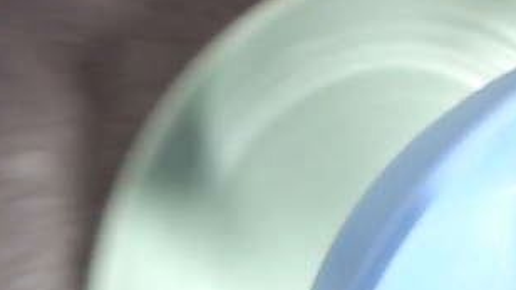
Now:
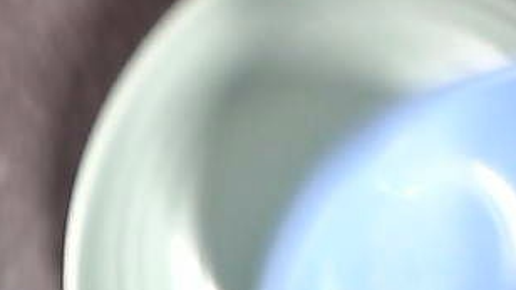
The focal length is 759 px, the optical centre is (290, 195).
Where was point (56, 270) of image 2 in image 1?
[75, 272]
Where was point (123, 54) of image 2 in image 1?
[170, 65]
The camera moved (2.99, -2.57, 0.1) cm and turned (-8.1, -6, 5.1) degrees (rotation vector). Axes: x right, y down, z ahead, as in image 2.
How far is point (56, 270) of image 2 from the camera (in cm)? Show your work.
In image 1: (75, 272)
Lens distortion: small
Corrected for the turn = (75, 272) rotated by (8.1, 6, -5.1) degrees = (162, 179)
Parallax in x = 162 - 56 = 106 px
Pixels from centre = 162 - 290 = -128 px
Depth = (focal length * move right - pixels from centre * move ahead) / parallax = (759 * 2.99 - (-128) * 0.1) / 106 = (2269.41 - (-12.8)) / 106 = 2282.21 / 106 = 21.5 cm
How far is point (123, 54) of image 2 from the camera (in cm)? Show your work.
In image 1: (170, 65)
Lens distortion: small
Corrected for the turn = (170, 65) rotated by (8.1, 6, -5.1) degrees = (232, -39)
Parallax in x = 232 - 123 = 109 px
Pixels from centre = 232 - 290 = -58 px
Depth = (focal length * move right - pixels from centre * move ahead) / parallax = (759 * 2.99 - (-58) * 0.1) / 109 = (2269.41 - (-5.8)) / 109 = 2275.21 / 109 = 20.9 cm
